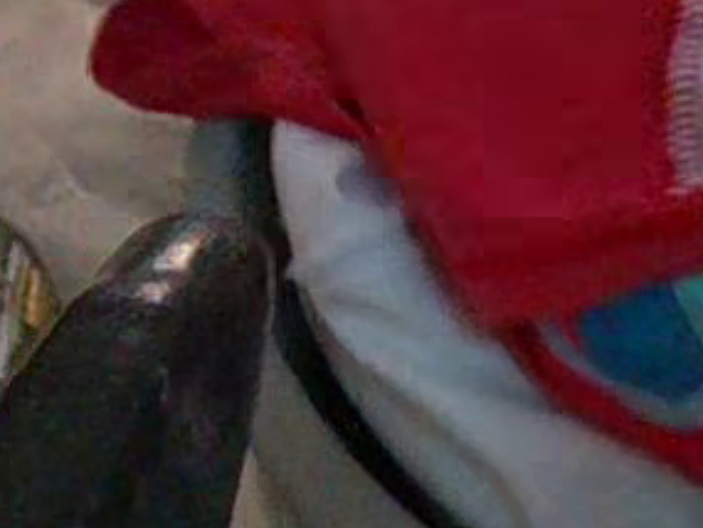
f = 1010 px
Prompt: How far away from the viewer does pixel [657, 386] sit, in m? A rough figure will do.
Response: 0.19 metres

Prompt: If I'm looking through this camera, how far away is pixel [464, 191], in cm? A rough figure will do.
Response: 20 centimetres

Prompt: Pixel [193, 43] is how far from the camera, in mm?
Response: 259 millimetres

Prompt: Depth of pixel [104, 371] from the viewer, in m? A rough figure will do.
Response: 0.07 metres

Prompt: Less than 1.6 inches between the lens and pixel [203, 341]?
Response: No

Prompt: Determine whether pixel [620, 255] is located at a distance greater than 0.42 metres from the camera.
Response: No

